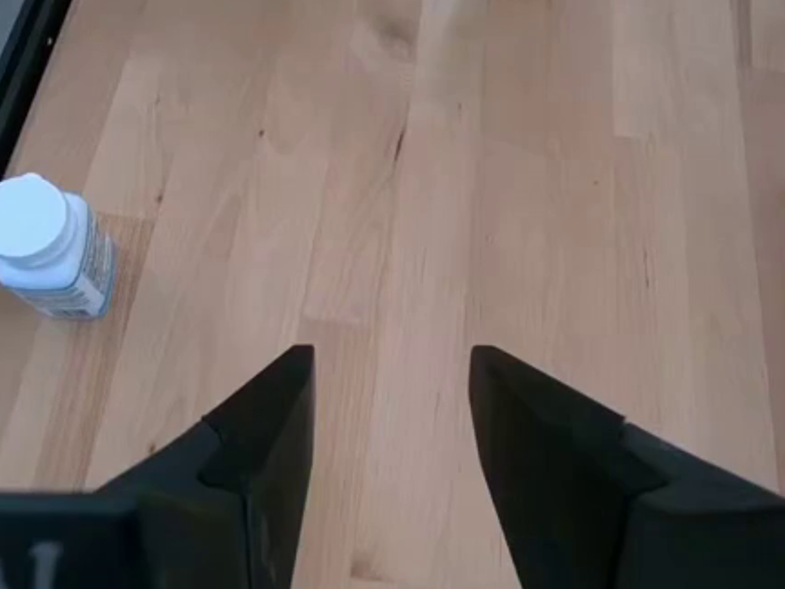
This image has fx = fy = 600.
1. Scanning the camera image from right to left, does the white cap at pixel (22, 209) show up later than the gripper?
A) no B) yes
B
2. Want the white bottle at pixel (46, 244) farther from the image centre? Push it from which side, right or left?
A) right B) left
A
